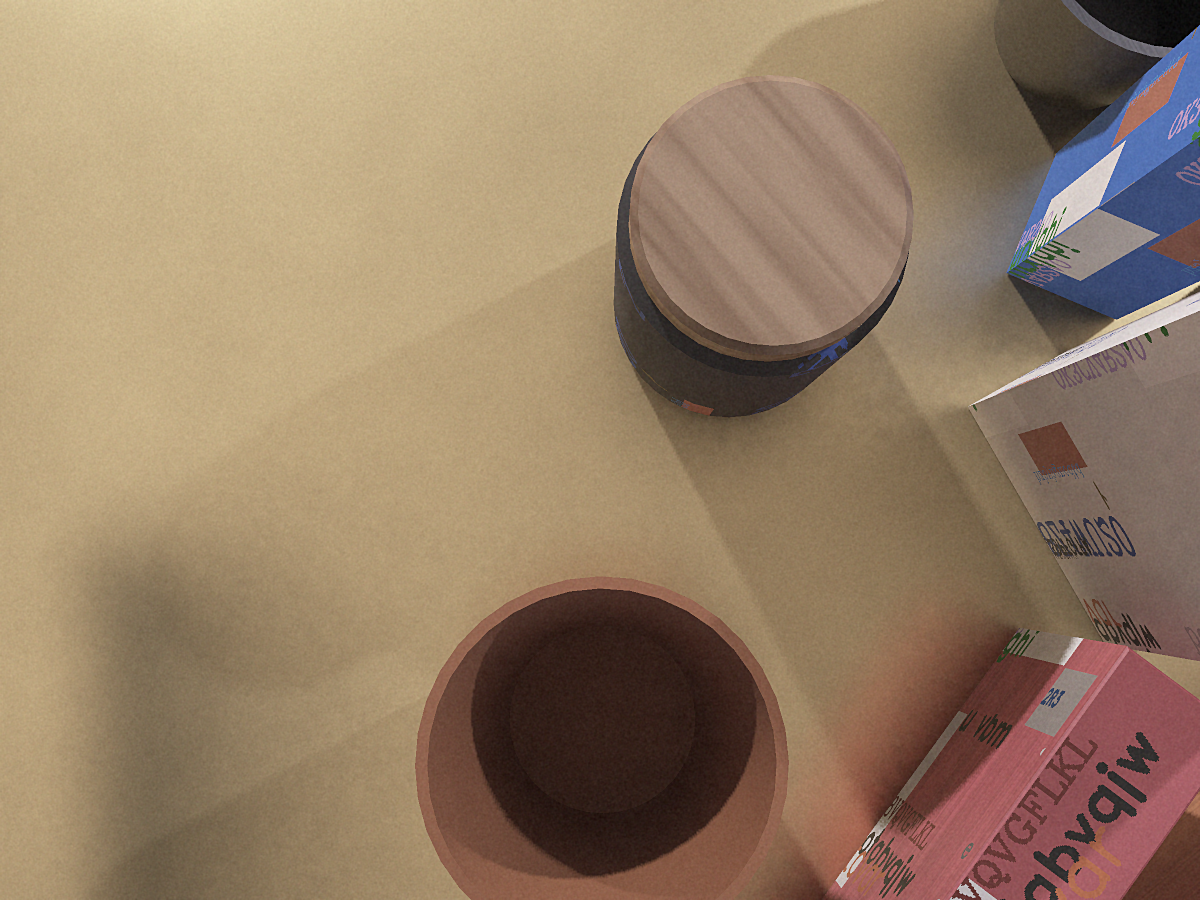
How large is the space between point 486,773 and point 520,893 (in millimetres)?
51

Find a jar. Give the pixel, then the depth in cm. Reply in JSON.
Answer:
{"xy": [757, 243], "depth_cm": 34.8}

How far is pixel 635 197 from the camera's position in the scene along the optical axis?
350mm

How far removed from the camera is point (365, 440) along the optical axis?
47.7cm

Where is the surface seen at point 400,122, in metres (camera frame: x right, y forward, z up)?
(-0.065, 0.484, 0.106)

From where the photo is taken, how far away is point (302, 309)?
48.0 cm

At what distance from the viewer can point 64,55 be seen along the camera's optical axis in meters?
0.486

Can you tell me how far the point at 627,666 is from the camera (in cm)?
46.7

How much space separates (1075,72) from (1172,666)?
7.36 inches

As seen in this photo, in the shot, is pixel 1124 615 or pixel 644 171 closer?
pixel 644 171

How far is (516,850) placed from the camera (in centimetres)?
40.5

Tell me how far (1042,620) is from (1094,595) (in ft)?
0.075

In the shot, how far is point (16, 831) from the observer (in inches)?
18.43

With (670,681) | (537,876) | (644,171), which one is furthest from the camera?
(670,681)

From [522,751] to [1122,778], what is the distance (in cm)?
18.1

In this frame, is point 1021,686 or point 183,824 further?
point 183,824

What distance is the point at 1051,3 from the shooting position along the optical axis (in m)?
0.409

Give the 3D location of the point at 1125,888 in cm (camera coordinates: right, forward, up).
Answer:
(13.0, 36.9, -10.8)
